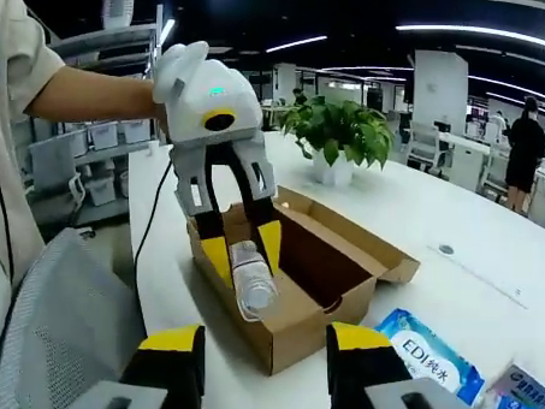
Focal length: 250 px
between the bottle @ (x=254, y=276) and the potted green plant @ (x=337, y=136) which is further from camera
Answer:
the potted green plant
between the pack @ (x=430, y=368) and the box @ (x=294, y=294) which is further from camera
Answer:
the box
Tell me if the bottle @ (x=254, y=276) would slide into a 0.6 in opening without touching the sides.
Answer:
no
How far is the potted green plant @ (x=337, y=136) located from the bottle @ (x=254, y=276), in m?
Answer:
roughly 0.644 m
